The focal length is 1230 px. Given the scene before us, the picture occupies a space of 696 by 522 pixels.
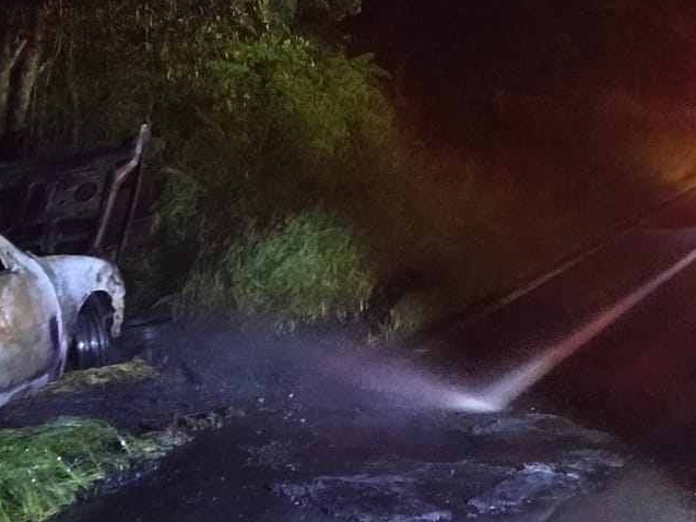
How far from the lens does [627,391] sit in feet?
25.5

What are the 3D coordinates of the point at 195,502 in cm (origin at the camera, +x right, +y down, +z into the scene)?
(-71, 112, 566)

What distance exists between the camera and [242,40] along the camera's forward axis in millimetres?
12887

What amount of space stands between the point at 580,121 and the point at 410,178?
10.3 metres

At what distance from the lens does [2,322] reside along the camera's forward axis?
639 centimetres

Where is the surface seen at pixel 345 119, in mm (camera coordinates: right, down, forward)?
(-21, -1684, 14706)

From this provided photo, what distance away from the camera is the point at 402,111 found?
1754cm

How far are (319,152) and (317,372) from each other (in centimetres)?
573

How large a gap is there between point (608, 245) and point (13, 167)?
9.06 metres

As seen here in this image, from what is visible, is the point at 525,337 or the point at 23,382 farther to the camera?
the point at 525,337

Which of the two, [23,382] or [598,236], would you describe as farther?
[598,236]

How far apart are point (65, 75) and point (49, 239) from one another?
11.4 feet

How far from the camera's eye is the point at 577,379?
809 cm

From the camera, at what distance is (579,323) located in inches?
400

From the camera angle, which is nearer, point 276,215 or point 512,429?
point 512,429

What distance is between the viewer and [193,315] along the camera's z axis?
9527 millimetres

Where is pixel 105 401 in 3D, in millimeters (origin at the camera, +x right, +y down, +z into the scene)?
(-1439, 836, 7310)

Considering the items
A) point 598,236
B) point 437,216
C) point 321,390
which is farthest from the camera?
point 598,236

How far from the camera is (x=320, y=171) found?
13178 millimetres

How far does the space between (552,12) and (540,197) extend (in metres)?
8.02

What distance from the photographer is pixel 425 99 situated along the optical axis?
19.1 metres

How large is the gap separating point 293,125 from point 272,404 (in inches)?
260

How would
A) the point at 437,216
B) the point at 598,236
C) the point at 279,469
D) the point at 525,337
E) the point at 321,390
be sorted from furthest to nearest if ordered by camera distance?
1. the point at 598,236
2. the point at 437,216
3. the point at 525,337
4. the point at 321,390
5. the point at 279,469
